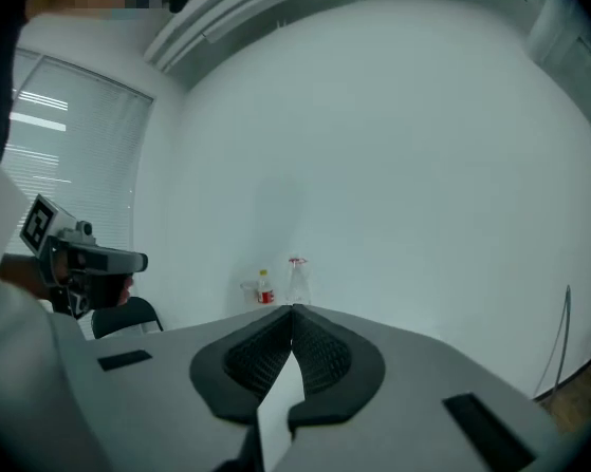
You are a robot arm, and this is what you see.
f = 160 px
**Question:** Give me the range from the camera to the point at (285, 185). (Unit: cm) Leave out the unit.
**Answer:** 65.3

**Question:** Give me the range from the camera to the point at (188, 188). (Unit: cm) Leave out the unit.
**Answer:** 94.0

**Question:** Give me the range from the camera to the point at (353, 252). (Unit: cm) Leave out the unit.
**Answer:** 55.2

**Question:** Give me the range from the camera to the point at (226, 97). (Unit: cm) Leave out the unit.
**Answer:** 82.4

